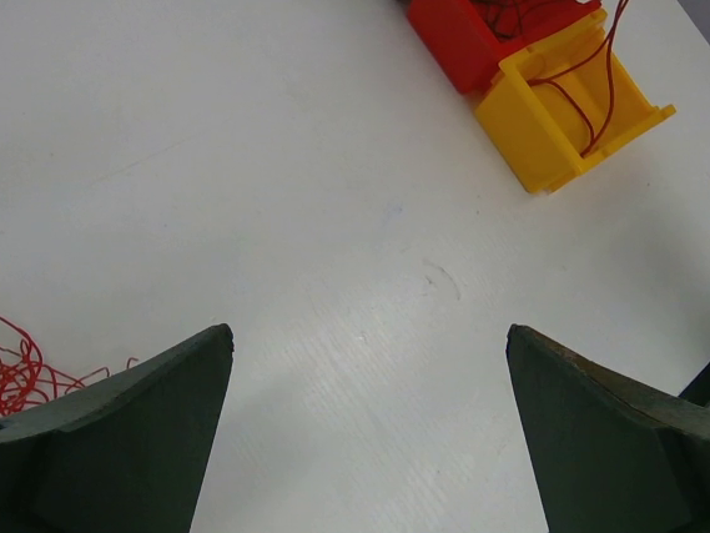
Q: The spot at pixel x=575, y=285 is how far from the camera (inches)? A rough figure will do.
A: 18 in
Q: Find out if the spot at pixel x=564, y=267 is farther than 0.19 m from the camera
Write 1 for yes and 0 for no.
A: 1
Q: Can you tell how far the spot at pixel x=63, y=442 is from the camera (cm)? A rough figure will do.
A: 7 cm
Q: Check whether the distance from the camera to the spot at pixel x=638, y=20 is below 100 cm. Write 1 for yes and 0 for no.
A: 1
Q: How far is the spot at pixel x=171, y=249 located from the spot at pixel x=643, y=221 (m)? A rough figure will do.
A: 0.46 m
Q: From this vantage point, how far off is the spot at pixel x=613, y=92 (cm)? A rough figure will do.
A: 50 cm
